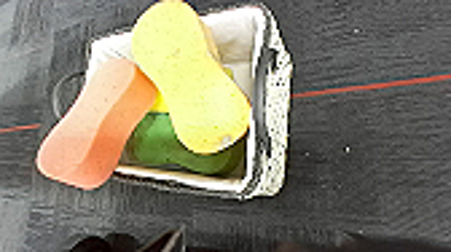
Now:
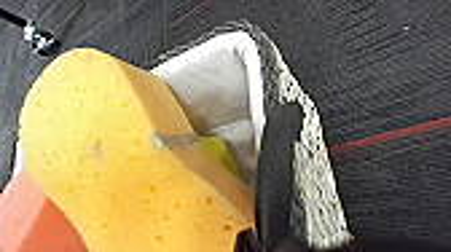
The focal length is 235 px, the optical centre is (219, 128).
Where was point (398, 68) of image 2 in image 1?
[345, 53]
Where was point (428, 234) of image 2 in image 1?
[334, 143]
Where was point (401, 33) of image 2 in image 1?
[353, 32]
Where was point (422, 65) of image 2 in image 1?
[358, 54]
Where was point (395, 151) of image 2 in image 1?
[332, 100]
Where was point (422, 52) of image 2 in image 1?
[360, 47]
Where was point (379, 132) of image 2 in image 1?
[326, 88]
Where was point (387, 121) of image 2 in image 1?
[332, 83]
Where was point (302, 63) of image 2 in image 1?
[293, 39]
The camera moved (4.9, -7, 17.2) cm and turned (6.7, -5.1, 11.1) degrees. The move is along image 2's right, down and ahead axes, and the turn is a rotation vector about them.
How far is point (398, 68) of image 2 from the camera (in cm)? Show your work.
Same point in image 1: (345, 53)
Lens distortion: small
Corrected for the turn = (345, 53) rotated by (-6.7, 5.1, -11.1) degrees = (353, 54)
Parallax in x = 353 - 398 = -45 px
Pixels from centre = 353 - 219 = 134 px
Depth = (focal length × move right - pixels from centre × move ahead) / parallax = (235 × 4.9 - 134 × 17.2) / (-45) = (1151.5 - 2304.8) / (-45) = -1153.3 / (-45) = 25.6 cm
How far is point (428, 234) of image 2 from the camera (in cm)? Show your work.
Same point in image 1: (334, 143)
Lens distortion: small
Corrected for the turn = (334, 143) rotated by (-6.7, 5.1, -11.1) degrees = (366, 146)
Parallax in y = 146 - 234 = -88 px
Pixels from centre = 146 - 128 = 18 px
Depth = (focal length × move down - pixels from centre × move ahead) / parallax = (235 × (-7) - 18 × 17.2) / (-88) = (-1645 - 309.6) / (-88) = -1954.6 / (-88) = 22.2 cm
